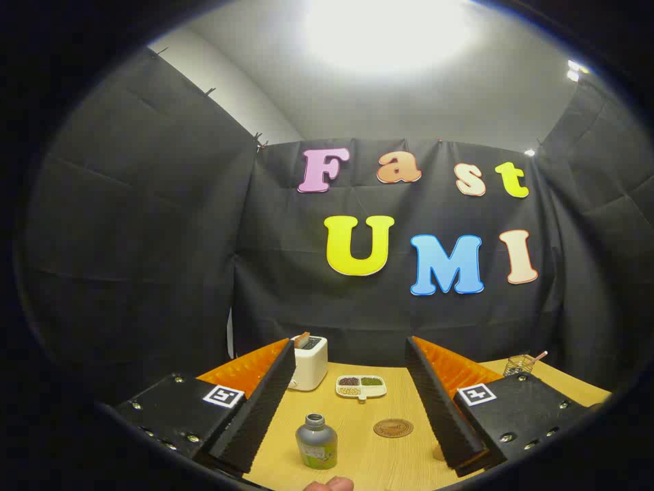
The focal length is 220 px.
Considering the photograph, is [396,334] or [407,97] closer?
[396,334]

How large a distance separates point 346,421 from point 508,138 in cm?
281.3

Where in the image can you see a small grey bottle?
(316,441)

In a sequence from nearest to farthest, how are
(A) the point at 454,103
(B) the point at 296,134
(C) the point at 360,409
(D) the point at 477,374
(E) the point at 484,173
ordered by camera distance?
1. (D) the point at 477,374
2. (C) the point at 360,409
3. (E) the point at 484,173
4. (A) the point at 454,103
5. (B) the point at 296,134

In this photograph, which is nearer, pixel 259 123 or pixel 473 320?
pixel 473 320

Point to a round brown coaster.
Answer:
(394, 427)

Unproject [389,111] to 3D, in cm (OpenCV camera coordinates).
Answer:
(57.4, -156.1, 180.1)

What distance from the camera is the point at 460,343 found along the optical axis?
0.744m

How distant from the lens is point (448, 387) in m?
0.074

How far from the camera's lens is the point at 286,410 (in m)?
0.407

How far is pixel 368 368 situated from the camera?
71.5cm

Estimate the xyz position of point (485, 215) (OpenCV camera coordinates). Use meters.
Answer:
(0.784, -0.182, 0.907)

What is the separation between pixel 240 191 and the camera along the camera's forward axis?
1.143 metres

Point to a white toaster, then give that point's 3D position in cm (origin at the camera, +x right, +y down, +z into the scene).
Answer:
(308,361), at (-5.7, 35.6, 52.9)

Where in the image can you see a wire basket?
(520, 363)

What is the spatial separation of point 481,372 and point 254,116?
224.1 centimetres

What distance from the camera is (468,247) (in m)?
0.879

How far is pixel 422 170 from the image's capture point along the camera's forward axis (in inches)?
41.71

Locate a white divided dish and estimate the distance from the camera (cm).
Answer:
(360, 387), 52.6 cm

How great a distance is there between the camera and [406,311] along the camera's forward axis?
842 millimetres

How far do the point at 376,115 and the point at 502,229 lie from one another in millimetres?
1827

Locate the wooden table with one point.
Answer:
(372,464)

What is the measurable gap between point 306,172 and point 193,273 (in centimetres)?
82.5
